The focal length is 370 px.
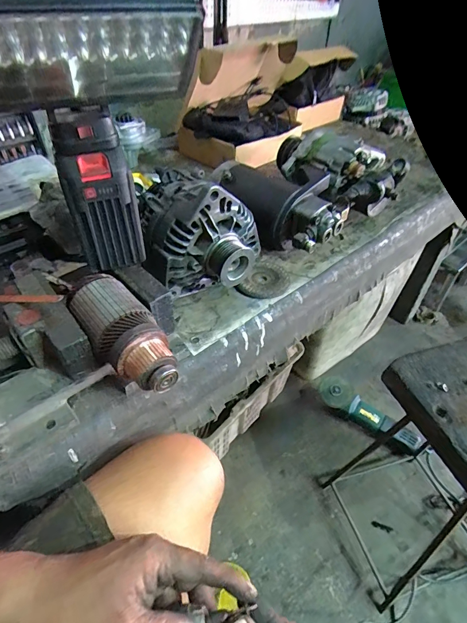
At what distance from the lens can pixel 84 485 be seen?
1.295 ft

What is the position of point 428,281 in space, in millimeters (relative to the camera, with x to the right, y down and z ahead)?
(647, -100, 1226)

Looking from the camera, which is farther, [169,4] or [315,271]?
[315,271]

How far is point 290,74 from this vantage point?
1025 mm

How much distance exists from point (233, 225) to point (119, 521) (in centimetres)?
38.5

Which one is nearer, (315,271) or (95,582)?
(95,582)

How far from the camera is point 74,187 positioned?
0.388m

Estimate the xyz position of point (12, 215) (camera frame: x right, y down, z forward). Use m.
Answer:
(-0.379, -0.164, 0.636)

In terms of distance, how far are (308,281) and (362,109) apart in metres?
0.984

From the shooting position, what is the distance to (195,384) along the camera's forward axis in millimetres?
512

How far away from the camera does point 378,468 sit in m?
0.950

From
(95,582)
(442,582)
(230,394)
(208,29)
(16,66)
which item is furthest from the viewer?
(208,29)

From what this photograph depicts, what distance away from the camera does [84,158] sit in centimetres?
38.2

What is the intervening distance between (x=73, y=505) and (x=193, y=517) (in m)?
0.123

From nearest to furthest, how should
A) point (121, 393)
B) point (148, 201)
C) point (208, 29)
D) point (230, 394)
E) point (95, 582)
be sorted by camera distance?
point (95, 582) < point (121, 393) < point (148, 201) < point (230, 394) < point (208, 29)

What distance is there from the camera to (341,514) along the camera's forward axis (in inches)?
34.52

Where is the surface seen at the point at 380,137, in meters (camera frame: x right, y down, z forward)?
(0.440, -0.519, 1.106)

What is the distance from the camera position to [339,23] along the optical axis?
1324 mm

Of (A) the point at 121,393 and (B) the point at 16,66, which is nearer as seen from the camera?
(B) the point at 16,66

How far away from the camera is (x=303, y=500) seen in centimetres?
89.9

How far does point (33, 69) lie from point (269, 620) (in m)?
0.495

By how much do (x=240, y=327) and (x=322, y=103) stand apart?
0.948 metres

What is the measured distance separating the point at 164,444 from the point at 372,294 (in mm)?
748
